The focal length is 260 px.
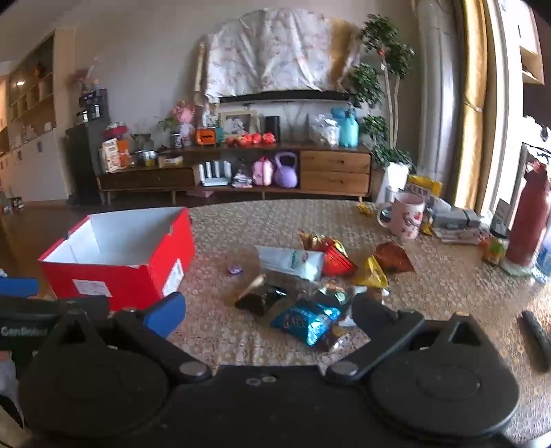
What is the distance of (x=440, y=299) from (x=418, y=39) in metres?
1.952

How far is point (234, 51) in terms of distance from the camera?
5.489ft

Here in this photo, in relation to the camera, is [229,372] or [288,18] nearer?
[229,372]

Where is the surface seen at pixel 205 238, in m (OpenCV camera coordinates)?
(-0.158, 0.009, 0.619)

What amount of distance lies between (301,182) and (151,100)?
166.1cm

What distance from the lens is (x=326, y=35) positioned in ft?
4.781

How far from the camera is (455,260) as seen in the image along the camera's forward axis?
48.4 centimetres

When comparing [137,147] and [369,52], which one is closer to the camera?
[369,52]

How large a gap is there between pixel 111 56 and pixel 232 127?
167.4 centimetres

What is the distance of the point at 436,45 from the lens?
1.085 meters

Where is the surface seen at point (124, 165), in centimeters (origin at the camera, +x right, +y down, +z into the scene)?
(-145.2, -69.0, 220.5)

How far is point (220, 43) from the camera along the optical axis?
164.3cm

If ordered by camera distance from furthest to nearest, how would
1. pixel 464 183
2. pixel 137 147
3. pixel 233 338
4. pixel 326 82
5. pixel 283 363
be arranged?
1. pixel 137 147
2. pixel 326 82
3. pixel 464 183
4. pixel 233 338
5. pixel 283 363

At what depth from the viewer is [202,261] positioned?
53.4 centimetres

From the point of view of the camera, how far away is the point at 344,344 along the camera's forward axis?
33.0 cm

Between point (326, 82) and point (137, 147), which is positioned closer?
point (326, 82)

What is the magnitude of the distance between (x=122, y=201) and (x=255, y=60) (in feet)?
6.015

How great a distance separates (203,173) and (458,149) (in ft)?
6.515

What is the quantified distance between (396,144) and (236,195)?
139.6 cm

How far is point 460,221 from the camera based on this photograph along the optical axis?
0.581m

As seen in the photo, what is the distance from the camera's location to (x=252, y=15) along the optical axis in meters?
1.474

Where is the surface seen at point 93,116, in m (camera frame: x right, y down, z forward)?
(-1.909, -1.274, 2.067)

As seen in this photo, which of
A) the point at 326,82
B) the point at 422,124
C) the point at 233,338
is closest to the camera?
the point at 233,338
